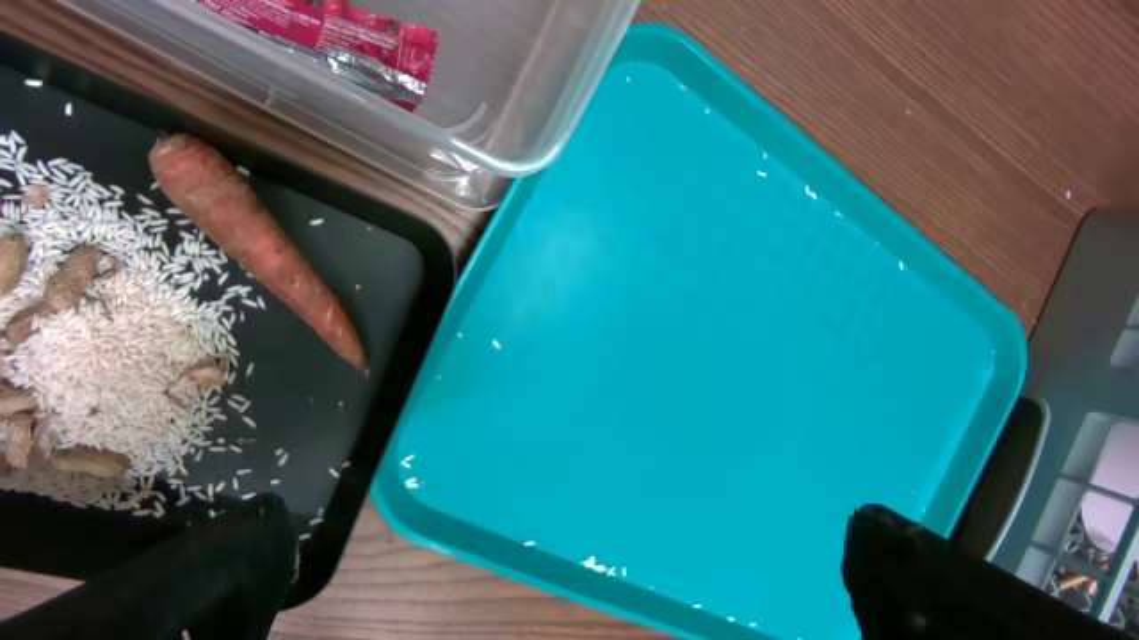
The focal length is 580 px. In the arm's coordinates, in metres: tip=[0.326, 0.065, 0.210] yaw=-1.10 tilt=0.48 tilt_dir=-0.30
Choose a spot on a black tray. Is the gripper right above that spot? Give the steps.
Black tray: pixel (378, 249)
Where the gripper would land: (430, 342)
Gap right in the image: about -0.023 m
Gap up in the image: about 0.045 m
Image right, in the arm's axes = (cos(yaw), sin(yaw)) = (cos(-1.10), sin(-1.10)) = (0.454, -0.891)
Image up, in the arm's axes = (-sin(yaw), cos(yaw)) = (0.891, 0.454)
Move = gap right * image right + gap up * image up = -0.023 * (0.454, -0.891) + 0.045 * (0.891, 0.454) = (0.030, 0.041) m
New position = tip + move = (0.326, 0.065) + (0.030, 0.041) = (0.356, 0.106) m
Length of the move = sqrt(0.030^2 + 0.041^2) = 0.051 m
Lined up (within 0.02 m)? 0.051 >= 0.02, so no
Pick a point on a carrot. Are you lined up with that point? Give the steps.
Carrot: pixel (207, 189)
Where the gripper would land: (430, 342)
Gap right in the image: about -0.089 m
Gap up in the image: about 0.069 m
Image right, in the arm's axes = (cos(yaw), sin(yaw)) = (cos(-1.10), sin(-1.10)) = (0.454, -0.891)
Image up, in the arm's axes = (-sin(yaw), cos(yaw)) = (0.891, 0.454)
Move = gap right * image right + gap up * image up = -0.089 * (0.454, -0.891) + 0.069 * (0.891, 0.454) = (0.021, 0.111) m
New position = tip + move = (0.326, 0.065) + (0.021, 0.111) = (0.347, 0.176) m
Length of the move = sqrt(0.021^2 + 0.111^2) = 0.113 m
Lined up (within 0.02 m)? 0.113 >= 0.02, so no
